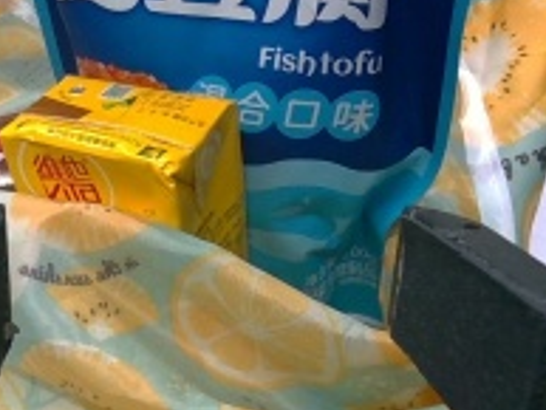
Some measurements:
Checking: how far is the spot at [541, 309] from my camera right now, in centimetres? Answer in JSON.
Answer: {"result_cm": 7.8}
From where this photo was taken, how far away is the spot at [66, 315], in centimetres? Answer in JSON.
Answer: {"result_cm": 15.7}
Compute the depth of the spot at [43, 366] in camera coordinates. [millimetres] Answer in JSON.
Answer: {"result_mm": 153}
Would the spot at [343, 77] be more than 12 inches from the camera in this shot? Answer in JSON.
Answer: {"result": false}
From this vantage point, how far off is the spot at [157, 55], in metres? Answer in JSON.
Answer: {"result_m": 0.200}
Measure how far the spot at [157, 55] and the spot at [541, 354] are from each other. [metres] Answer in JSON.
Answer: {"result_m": 0.156}
